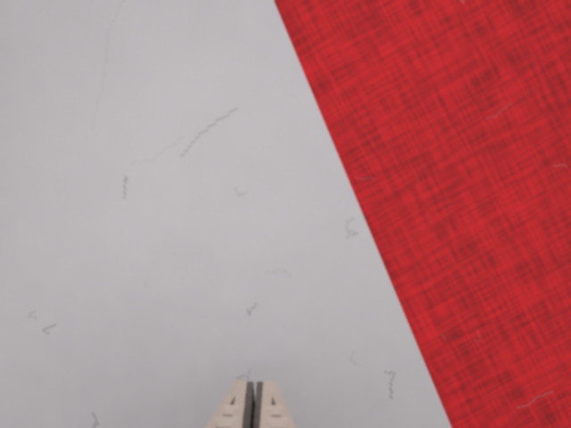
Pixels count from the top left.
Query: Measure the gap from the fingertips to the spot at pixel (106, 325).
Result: 5.1 centimetres
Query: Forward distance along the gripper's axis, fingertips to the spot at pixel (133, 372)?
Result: 1.0 centimetres
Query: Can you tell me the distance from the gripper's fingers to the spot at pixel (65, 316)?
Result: 6.3 centimetres
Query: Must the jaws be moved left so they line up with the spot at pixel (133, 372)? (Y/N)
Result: Y
